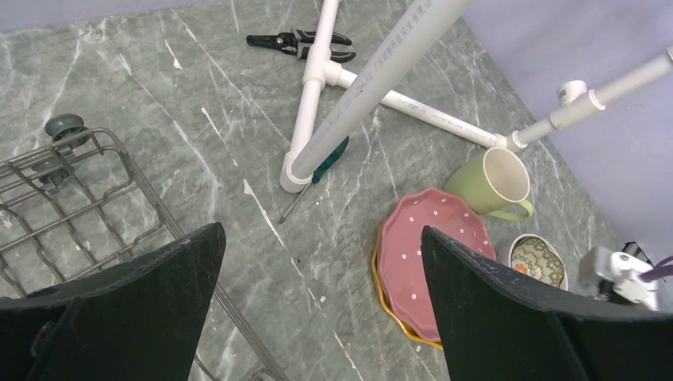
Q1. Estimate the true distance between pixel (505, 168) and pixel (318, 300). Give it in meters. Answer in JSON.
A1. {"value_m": 0.324}

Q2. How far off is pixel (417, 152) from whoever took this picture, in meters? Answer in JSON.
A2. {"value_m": 0.552}

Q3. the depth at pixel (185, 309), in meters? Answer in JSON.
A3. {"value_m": 0.112}

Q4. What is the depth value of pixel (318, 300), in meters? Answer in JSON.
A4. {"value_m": 0.411}

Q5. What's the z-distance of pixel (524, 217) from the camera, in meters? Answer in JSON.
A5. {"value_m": 0.495}

